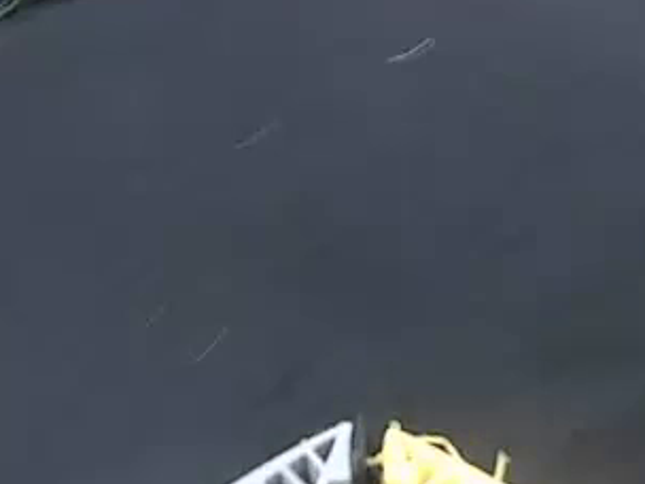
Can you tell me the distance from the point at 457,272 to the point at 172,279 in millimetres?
99

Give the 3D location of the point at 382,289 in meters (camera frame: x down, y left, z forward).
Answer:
(0.015, -0.019, 0.310)

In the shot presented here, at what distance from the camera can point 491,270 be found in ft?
0.996

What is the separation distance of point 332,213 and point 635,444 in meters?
0.133

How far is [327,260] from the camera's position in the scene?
1.063ft

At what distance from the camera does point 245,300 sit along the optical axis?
32.2cm

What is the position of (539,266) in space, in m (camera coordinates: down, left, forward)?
(0.008, -0.068, 0.299)

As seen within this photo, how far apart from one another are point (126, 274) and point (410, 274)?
102mm

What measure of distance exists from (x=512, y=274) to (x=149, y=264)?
0.128 metres

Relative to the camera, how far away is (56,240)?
1.197ft

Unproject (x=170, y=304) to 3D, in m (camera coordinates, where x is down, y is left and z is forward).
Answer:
(0.021, 0.050, 0.330)

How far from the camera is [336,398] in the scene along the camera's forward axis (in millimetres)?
291

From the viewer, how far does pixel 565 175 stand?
31.9 centimetres

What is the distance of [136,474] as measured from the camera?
295 millimetres

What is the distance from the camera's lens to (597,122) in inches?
12.96

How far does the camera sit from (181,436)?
0.979ft
